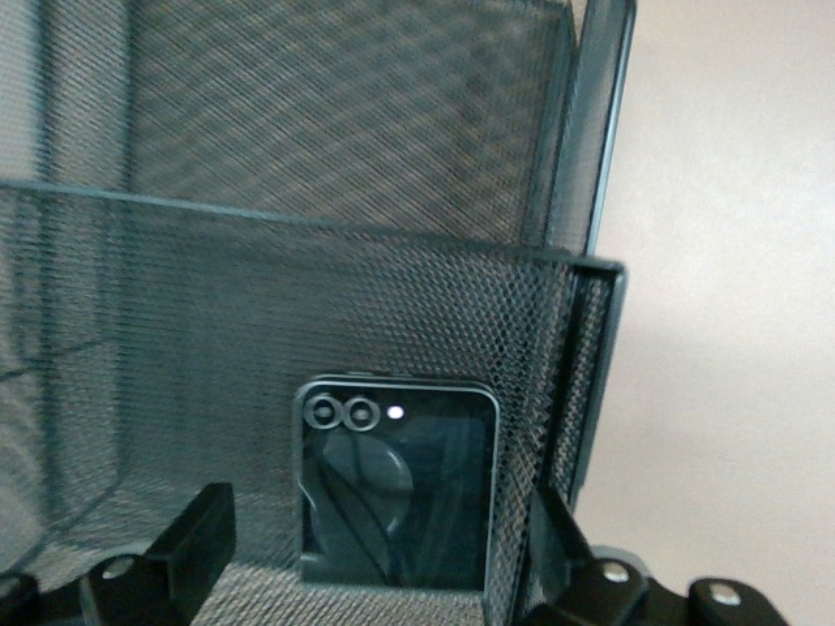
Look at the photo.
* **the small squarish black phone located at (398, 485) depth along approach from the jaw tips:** 2 centimetres
